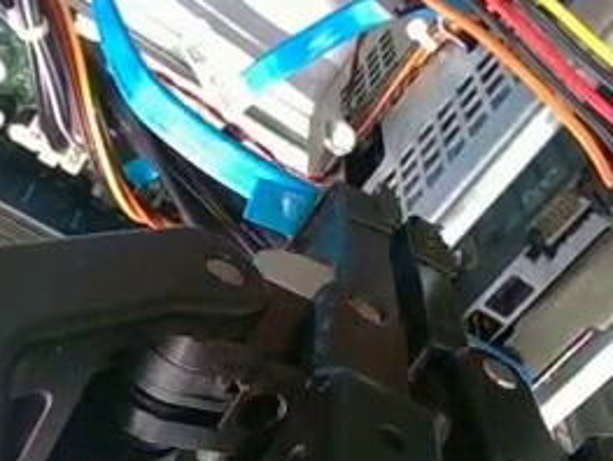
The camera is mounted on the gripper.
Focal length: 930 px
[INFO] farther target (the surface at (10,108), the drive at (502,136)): The surface at (10,108).
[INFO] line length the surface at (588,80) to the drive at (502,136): 2 cm.
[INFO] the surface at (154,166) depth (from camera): 24 cm.
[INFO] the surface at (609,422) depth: 25 cm.
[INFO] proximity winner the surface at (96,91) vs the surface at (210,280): The surface at (210,280).
